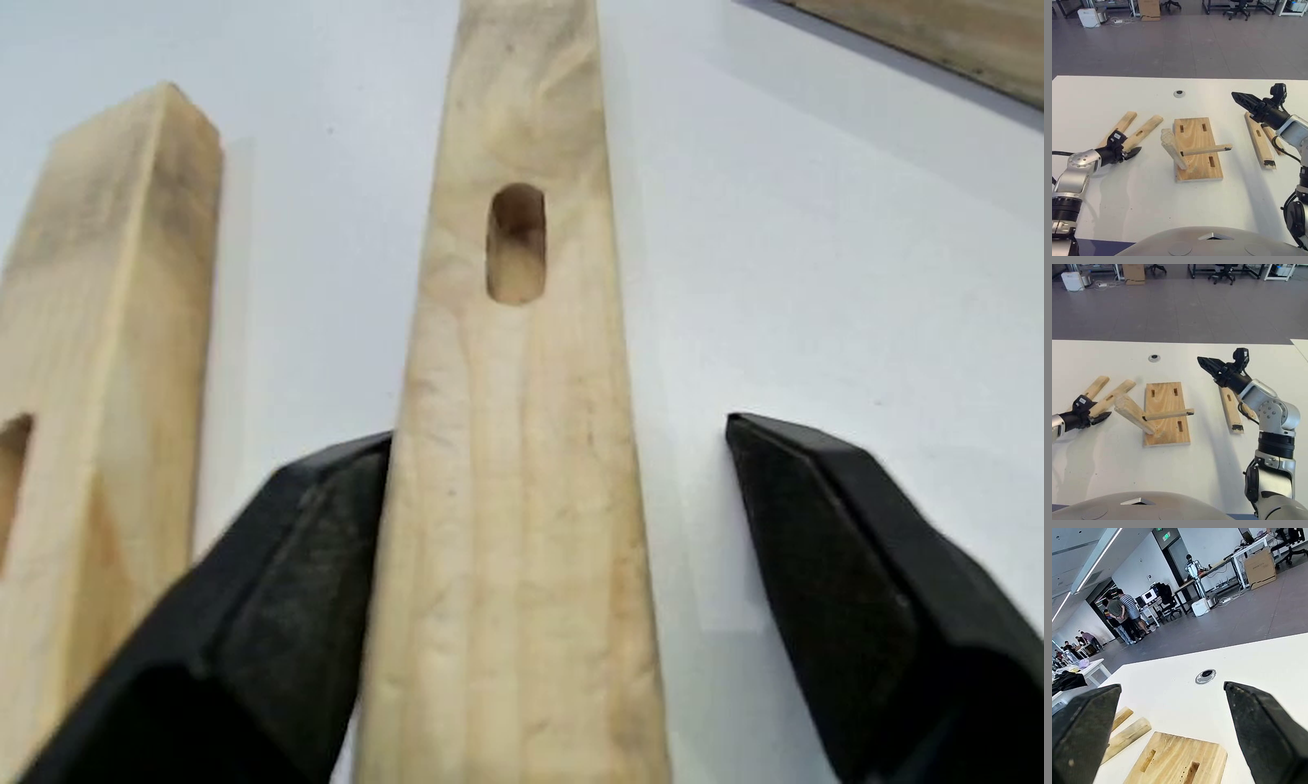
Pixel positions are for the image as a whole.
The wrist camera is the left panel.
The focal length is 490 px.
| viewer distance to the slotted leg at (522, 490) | 0.07 m. |
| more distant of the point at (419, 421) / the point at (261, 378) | The point at (261, 378). |
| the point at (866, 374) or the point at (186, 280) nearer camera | The point at (866, 374). |
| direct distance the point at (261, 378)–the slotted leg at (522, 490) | 0.08 m. |
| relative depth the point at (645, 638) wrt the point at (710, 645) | -0.02 m. |
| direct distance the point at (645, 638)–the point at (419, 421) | 0.05 m. |
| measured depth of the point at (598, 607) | 0.07 m. |
